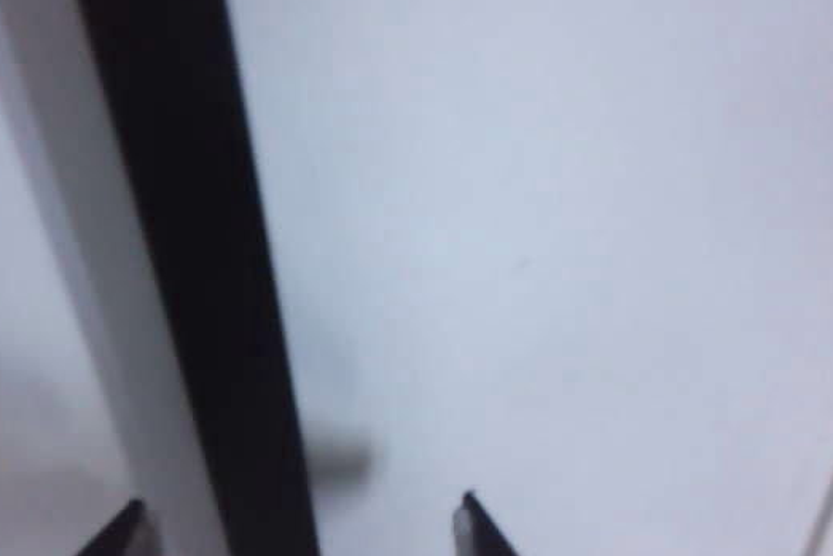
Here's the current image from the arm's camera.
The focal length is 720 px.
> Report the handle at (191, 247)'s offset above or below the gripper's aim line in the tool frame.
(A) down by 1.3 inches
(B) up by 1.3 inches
B
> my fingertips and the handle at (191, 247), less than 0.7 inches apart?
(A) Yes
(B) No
B
